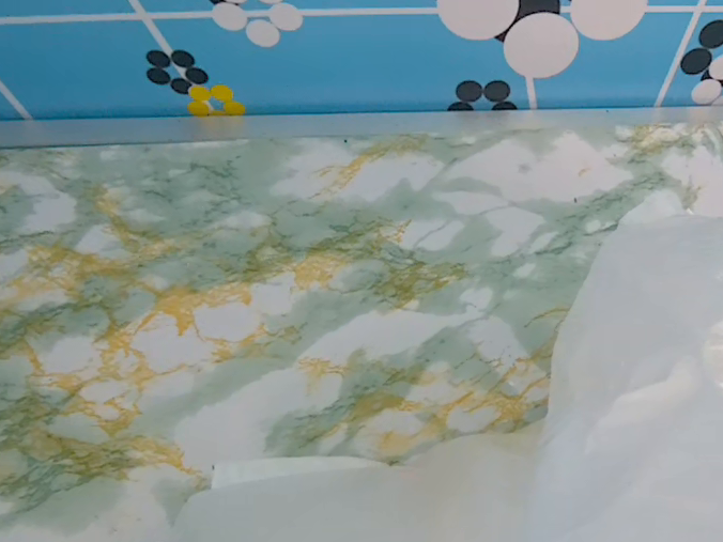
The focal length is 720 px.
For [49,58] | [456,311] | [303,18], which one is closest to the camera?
[456,311]

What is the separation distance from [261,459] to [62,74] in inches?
11.37

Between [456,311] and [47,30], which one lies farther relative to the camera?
[47,30]

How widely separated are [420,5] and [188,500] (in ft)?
1.04

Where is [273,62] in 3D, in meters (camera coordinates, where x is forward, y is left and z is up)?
(0.543, 0.052, 0.135)

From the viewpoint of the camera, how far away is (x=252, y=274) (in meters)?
0.49

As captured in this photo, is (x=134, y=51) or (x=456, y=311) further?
(x=134, y=51)

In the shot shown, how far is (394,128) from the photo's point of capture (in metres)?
0.54

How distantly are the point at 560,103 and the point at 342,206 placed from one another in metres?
0.19

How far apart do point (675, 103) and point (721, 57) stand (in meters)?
0.05

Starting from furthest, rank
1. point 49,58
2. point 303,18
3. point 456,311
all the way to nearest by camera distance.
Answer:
1. point 49,58
2. point 303,18
3. point 456,311

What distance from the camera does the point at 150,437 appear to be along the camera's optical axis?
448mm

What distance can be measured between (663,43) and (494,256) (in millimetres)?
202

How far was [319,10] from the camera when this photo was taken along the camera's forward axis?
506mm

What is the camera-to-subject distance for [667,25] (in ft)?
1.61

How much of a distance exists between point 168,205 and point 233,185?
1.63 inches

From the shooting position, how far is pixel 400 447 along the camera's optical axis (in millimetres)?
423

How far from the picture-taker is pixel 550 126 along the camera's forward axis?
0.52 metres

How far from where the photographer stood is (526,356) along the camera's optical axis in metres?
0.44

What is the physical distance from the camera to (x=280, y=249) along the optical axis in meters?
0.50

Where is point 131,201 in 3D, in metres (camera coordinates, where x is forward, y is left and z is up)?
(0.528, 0.137, 0.041)

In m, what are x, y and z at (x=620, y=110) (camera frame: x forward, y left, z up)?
(0.544, -0.207, 0.121)
